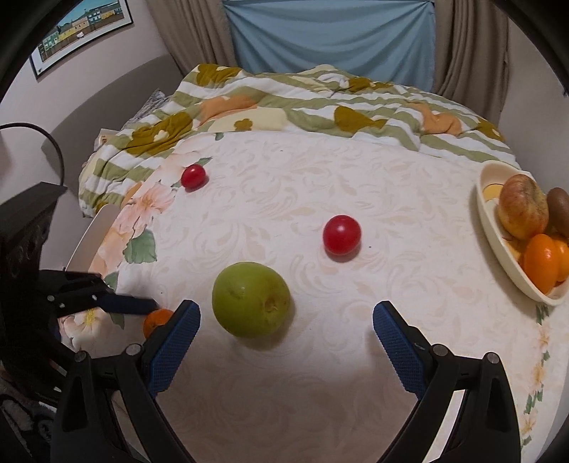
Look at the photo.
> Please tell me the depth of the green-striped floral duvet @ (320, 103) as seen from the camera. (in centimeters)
65.1 centimeters.
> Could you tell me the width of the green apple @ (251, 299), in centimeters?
Just about 5.3 centimeters.
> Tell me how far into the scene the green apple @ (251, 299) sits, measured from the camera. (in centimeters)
The camera is 12.4 centimeters from the green apple @ (251, 299).
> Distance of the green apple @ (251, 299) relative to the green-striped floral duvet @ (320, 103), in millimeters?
Close to 757 millimeters.
